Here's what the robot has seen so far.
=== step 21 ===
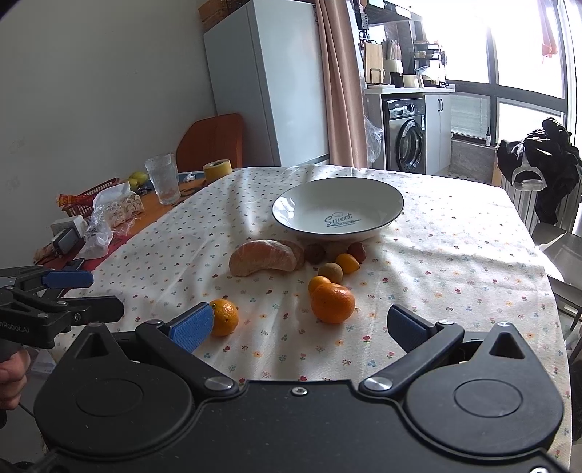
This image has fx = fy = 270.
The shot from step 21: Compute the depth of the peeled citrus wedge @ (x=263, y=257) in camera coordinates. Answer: approximately 341mm
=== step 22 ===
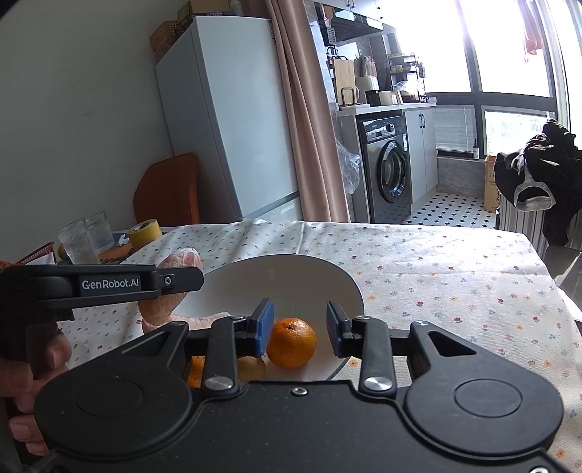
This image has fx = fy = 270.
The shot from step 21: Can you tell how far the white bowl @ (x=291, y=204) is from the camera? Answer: approximately 460mm
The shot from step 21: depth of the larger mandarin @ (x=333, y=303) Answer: approximately 249mm
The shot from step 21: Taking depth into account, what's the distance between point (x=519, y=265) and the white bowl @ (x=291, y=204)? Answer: approximately 372mm
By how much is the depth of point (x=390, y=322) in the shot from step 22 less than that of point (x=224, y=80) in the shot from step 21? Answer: 992mm
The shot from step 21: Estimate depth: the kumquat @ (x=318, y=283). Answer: approximately 285mm
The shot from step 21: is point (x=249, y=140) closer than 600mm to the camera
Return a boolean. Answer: false
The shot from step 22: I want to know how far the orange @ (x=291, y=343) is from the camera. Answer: approximately 198mm
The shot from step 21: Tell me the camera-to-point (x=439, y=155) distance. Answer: approximately 2289mm
